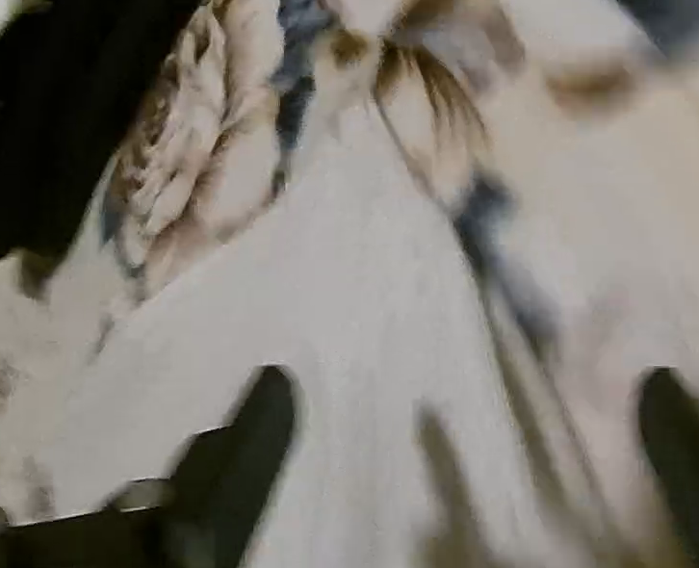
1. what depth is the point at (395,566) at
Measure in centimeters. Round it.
roughly 23 cm
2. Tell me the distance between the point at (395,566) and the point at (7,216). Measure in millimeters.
roughly 428 mm
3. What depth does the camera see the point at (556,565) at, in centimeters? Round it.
roughly 18 cm
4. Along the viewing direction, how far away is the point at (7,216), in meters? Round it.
roughly 0.46 m
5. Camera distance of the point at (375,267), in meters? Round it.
roughly 0.24 m
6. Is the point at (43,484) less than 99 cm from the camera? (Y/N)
Y
